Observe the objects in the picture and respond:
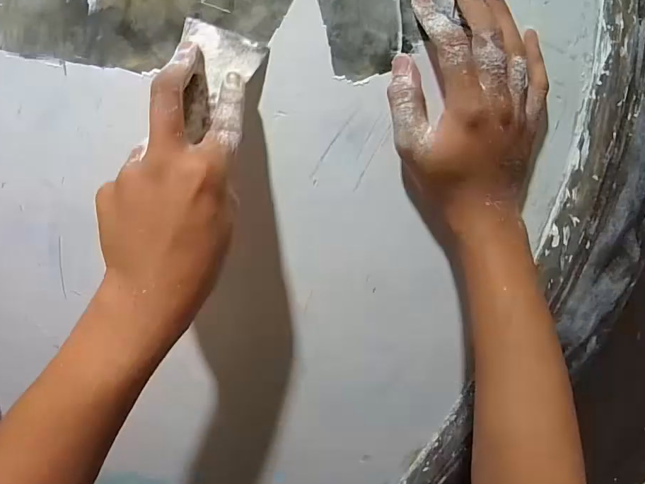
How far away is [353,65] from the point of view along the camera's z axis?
0.280 m

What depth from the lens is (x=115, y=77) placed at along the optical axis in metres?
0.272

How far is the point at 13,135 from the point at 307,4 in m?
0.253

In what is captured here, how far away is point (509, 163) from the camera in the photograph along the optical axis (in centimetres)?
27.4

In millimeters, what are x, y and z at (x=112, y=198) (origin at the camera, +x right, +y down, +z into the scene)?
(-119, -27, 229)

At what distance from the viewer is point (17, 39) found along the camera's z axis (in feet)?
0.805

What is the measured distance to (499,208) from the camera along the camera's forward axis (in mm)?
276

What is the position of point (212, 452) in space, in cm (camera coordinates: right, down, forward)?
(-12.5, 26.5, 48.9)

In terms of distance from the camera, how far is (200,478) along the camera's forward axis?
517 mm

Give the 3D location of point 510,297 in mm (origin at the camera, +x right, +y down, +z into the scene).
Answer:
(124, 32, 262)

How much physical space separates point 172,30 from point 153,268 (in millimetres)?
164

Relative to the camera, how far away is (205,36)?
260 millimetres

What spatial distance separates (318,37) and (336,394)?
33.0cm

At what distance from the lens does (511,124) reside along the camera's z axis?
26.1 centimetres

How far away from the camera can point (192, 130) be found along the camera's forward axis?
0.267m
